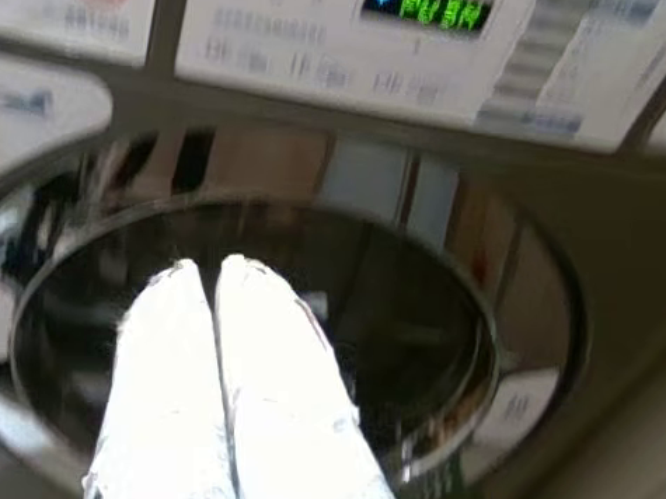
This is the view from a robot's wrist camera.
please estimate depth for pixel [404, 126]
Roughly 60.8 cm
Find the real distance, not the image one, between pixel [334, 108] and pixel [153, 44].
Roughly 12.0 cm
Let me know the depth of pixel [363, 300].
Roughly 75.0 cm
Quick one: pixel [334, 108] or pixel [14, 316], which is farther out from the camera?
Pixel [14, 316]
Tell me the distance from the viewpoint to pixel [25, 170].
Roughly 62.4 cm
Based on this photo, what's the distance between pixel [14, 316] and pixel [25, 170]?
Roughly 16.5 cm
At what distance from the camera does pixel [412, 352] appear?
Roughly 80.6 cm
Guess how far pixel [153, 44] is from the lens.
Roughly 55.3 cm
